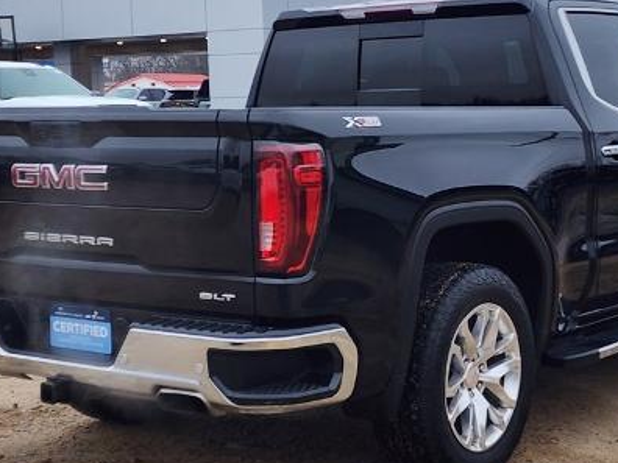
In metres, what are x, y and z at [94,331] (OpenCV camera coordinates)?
(-0.75, 0.35, 3.93)

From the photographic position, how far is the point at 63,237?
13.2 feet

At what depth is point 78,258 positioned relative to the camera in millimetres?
3996

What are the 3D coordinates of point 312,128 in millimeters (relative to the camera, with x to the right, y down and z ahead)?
(13, -333, 3579)

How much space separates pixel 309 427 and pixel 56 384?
1.43 m

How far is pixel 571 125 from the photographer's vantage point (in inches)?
185

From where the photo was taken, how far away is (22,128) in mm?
4109

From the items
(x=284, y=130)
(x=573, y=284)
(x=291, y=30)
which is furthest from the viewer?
(x=291, y=30)

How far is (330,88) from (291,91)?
26 centimetres

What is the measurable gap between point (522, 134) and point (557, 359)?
3.10ft

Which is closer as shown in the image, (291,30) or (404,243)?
(404,243)

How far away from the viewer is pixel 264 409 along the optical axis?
3.57 meters

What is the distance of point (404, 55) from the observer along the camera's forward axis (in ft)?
17.3

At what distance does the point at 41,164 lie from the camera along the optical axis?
4050 millimetres

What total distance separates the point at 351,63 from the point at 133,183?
1.95m

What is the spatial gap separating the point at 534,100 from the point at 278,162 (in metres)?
1.73

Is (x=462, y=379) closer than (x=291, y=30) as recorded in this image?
Yes

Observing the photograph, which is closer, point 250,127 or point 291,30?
point 250,127

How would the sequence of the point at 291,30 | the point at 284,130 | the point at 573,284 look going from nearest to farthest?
the point at 284,130 < the point at 573,284 < the point at 291,30

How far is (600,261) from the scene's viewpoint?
4.82 m

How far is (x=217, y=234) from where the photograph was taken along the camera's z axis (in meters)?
3.65

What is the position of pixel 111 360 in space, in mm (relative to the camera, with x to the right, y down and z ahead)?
(-682, 448, 3867)

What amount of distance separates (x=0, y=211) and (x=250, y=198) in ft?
3.78
